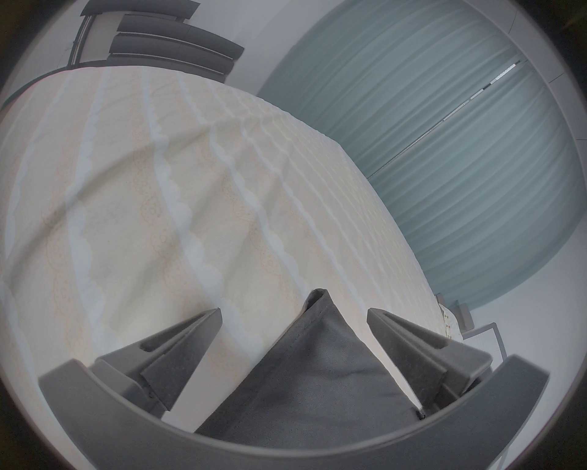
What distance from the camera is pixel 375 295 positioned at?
0.805ft

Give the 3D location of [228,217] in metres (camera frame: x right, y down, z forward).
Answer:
(-0.058, -0.016, 0.136)

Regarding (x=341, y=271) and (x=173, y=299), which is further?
(x=341, y=271)

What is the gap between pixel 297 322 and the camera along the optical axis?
0.122 meters

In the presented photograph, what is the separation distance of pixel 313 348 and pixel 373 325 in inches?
2.28

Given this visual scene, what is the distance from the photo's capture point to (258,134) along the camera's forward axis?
26.3cm

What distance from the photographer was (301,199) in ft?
0.775

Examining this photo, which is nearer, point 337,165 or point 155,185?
point 155,185

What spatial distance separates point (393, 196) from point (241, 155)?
137.4cm

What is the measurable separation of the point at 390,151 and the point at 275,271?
1.462m

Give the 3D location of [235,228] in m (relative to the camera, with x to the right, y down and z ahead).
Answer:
(-0.051, -0.006, 0.136)

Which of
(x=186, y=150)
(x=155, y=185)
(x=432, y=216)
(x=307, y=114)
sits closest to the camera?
(x=155, y=185)

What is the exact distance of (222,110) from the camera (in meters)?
0.230

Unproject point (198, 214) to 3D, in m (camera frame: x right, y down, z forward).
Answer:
(-0.077, -0.017, 0.118)

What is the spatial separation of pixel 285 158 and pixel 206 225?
0.217 metres

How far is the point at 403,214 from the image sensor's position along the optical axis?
118.3 cm

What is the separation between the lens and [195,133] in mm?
156

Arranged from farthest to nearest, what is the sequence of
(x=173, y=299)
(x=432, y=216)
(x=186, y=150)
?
(x=432, y=216) > (x=186, y=150) > (x=173, y=299)

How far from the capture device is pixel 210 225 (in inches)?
4.75

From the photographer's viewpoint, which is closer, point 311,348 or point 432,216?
point 311,348

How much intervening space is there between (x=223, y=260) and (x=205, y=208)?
0.049 meters

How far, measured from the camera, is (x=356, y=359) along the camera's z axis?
13.2 centimetres

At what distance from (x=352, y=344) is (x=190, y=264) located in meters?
0.170
